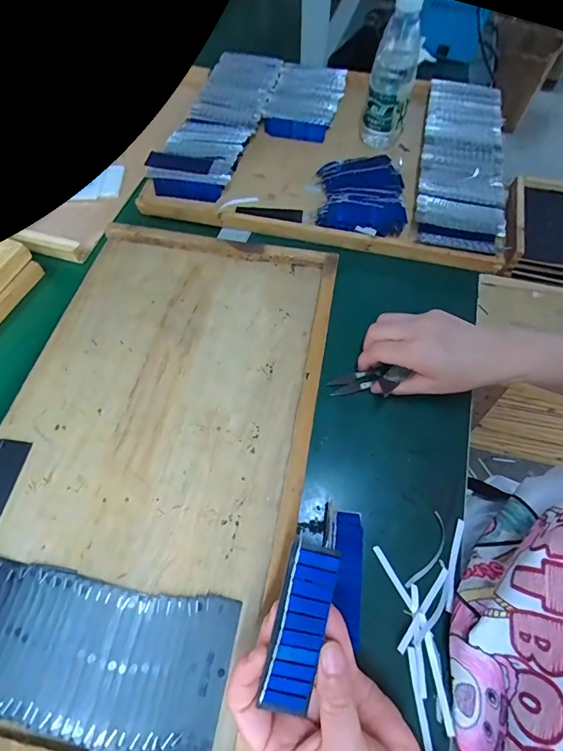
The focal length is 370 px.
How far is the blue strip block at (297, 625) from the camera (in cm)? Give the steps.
Endpoints: (319, 546), (279, 712)
Physical size ≈ 9.9 cm
Size in pixels = √((319 - 279)² + (712 - 546)²) = 171 px
Depth = focal length · physical size / size in pixels = 370 · 9.9 / 171 = 21.4 cm
